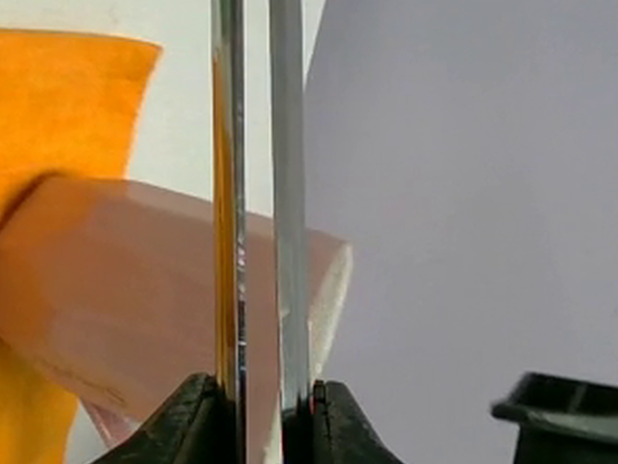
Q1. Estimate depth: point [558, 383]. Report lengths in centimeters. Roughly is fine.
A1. 35 centimeters

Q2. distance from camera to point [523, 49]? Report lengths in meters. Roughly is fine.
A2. 0.66 meters

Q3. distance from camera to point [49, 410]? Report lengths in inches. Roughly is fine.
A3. 14 inches

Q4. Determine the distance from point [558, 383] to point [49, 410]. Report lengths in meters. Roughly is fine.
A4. 0.22 meters

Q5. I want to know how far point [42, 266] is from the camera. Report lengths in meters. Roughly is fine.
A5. 0.27 meters

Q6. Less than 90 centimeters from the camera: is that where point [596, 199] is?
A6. Yes

